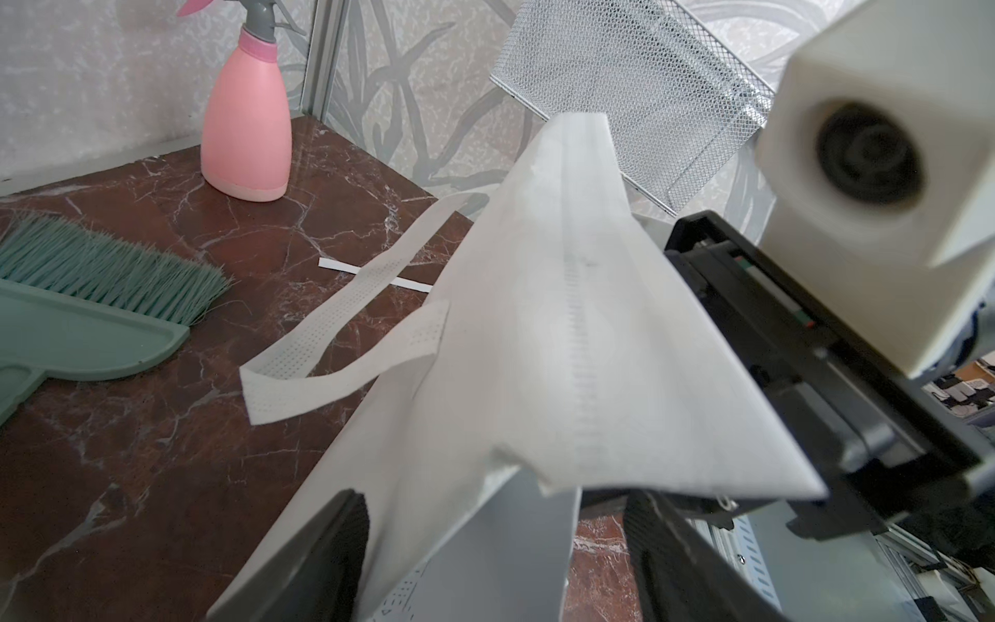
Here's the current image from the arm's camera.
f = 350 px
the green hand brush distance along gripper axis:
16.5 cm
the white strip at [333, 264] forward distance from tips along the gripper's pointing direction:
31.8 cm
the white strip at [333, 264] horizontal side vs hand:
left
side shift to align with the green hand brush:
28.5 cm left
